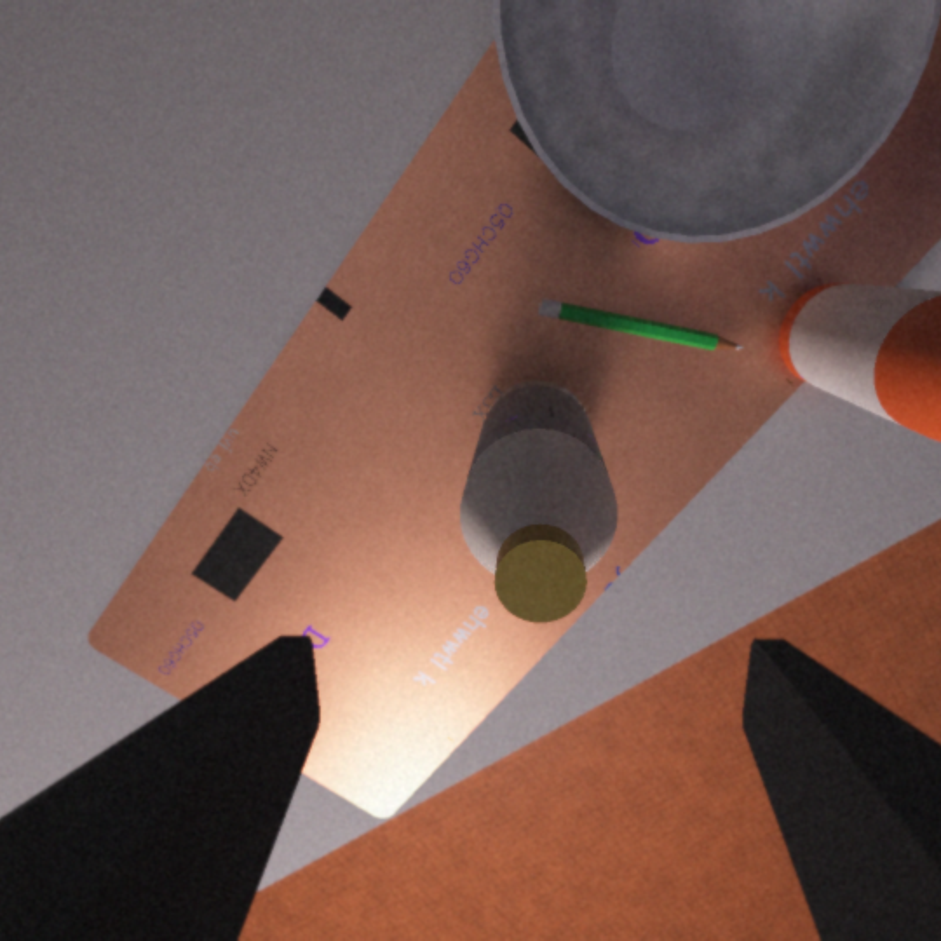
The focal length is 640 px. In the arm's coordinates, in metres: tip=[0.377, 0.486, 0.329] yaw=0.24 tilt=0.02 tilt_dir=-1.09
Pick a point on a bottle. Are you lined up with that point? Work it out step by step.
Bottle: pixel (539, 500)
Where the gripper would land: (531, 371)
Gap right in the picture: about 0.003 m
Gap up in the picture: about -0.019 m
Picture right, in the arm's axes = (cos(yaw), sin(yaw)) = (cos(0.24), sin(0.24)) = (0.971, 0.238)
Picture up, in the arm's axes = (-sin(yaw), cos(yaw)) = (-0.238, 0.971)
Move = gap right * picture right + gap up * picture up = 0.003 * (0.971, 0.238) + (-0.019) * (-0.238, 0.971) = (0.007, -0.018) m
New position = tip + move = (0.377, 0.486) + (0.007, -0.018) = (0.384, 0.468) m
Length of the move = sqrt(0.007^2 + (-0.018)^2) = 0.019 m
Lined up (within 0.02 m)? 0.019 < 0.02, so yes
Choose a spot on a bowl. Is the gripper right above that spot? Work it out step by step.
Bowl: pixel (710, 101)
Where the gripper would land: (531, 371)
Gap right in the picture: about 0.089 m
Gap up in the picture: about 0.137 m
Picture right, in the arm's axes = (cos(yaw), sin(yaw)) = (cos(0.24), sin(0.24)) = (0.971, 0.238)
Picture up, in the arm's axes = (-sin(yaw), cos(yaw)) = (-0.238, 0.971)
Move = gap right * picture right + gap up * picture up = 0.089 * (0.971, 0.238) + 0.137 * (-0.238, 0.971) = (0.054, 0.154) m
New position = tip + move = (0.377, 0.486) + (0.054, 0.154) = (0.431, 0.640) m
Length of the move = sqrt(0.054^2 + 0.154^2) = 0.163 m
Lined up (within 0.02 m)? 0.163 >= 0.02, so no
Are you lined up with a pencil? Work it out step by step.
Pencil: pixel (633, 324)
Where the gripper would land: (531, 371)
Gap right in the picture: about 0.055 m
Gap up in the picture: about 0.028 m
Picture right, in the arm's axes = (cos(yaw), sin(yaw)) = (cos(0.24), sin(0.24)) = (0.971, 0.238)
Picture up, in the arm's axes = (-sin(yaw), cos(yaw)) = (-0.238, 0.971)
Move = gap right * picture right + gap up * picture up = 0.055 * (0.971, 0.238) + 0.028 * (-0.238, 0.971) = (0.047, 0.040) m
New position = tip + move = (0.377, 0.486) + (0.047, 0.040) = (0.424, 0.526) m
Length of the move = sqrt(0.047^2 + 0.040^2) = 0.062 m
Lined up (within 0.02 m)? 0.062 >= 0.02, so no
